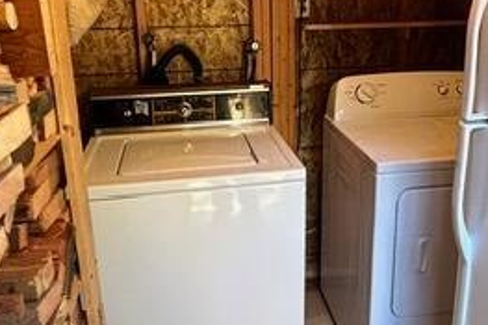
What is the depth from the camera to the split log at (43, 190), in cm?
100.6
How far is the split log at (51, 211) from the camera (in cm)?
104.5
